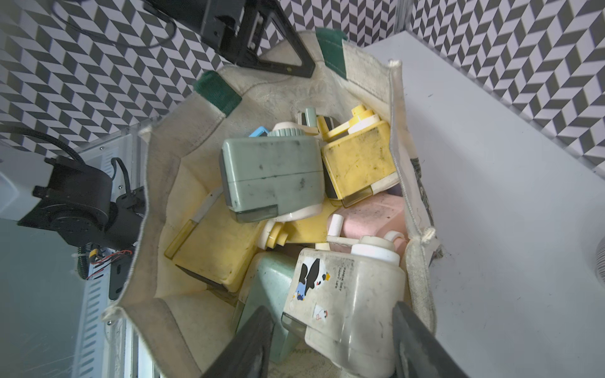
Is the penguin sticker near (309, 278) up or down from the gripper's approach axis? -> down
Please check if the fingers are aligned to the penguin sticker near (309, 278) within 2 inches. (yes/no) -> yes
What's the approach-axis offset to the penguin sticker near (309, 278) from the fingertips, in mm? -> 48
